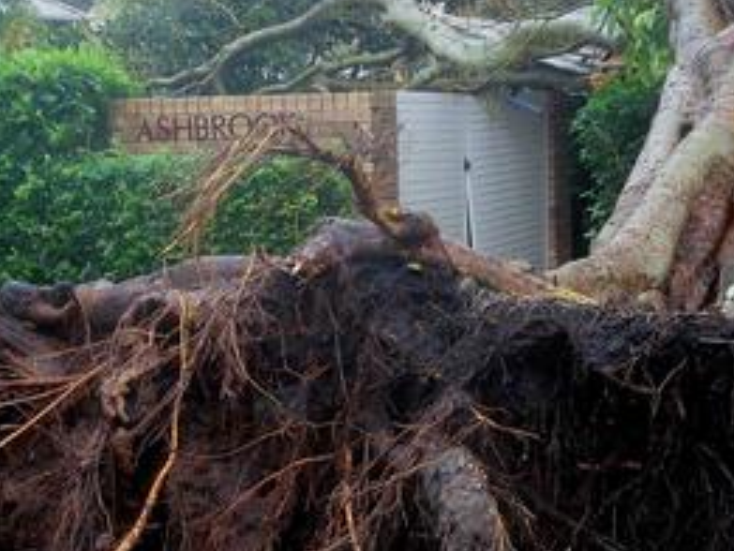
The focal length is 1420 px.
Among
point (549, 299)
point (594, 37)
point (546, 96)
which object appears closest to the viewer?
point (549, 299)

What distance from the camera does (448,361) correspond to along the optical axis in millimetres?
4485

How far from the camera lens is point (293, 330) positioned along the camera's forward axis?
4.75 m

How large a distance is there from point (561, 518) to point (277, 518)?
0.92m

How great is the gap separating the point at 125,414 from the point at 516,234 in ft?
31.8

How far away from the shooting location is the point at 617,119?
35.0ft

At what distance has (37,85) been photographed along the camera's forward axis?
38.9ft

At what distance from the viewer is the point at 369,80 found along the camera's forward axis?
48.6ft

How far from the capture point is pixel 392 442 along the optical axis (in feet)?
14.6

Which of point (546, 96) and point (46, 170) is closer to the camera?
point (46, 170)

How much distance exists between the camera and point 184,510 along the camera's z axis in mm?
4772

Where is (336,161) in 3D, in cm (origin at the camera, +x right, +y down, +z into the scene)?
(-10, -37, 460)

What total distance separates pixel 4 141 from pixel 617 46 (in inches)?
195

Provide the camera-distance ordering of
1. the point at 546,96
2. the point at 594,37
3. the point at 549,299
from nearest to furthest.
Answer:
the point at 549,299 → the point at 594,37 → the point at 546,96

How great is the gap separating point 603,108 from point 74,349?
642 centimetres

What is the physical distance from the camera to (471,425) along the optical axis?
429cm

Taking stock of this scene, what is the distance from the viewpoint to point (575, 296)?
4.89 m

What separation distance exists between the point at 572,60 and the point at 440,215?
7.27ft

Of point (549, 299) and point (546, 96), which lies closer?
point (549, 299)

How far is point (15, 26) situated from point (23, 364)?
13.3 meters

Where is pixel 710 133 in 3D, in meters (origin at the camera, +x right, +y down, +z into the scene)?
(1.55, -0.64, 6.35)

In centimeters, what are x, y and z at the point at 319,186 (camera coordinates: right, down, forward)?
(-36, -67, 1091)
